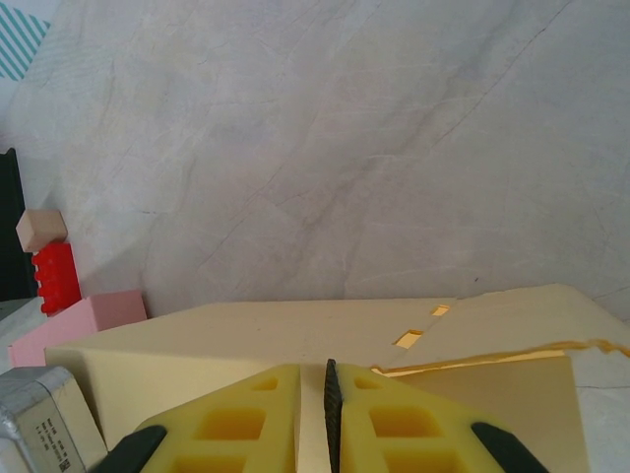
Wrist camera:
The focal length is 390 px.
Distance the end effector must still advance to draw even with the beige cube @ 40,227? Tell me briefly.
Roughly 261 mm.

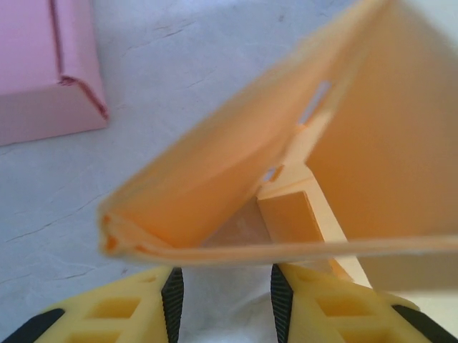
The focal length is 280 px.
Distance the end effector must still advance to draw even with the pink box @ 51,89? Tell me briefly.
Roughly 17 mm.

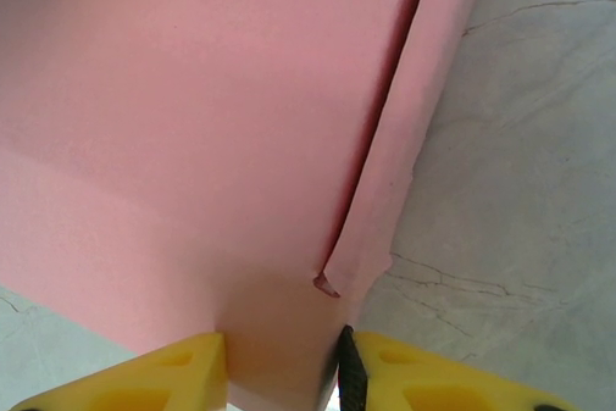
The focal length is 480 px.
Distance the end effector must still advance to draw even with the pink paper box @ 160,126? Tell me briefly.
Roughly 19 mm.

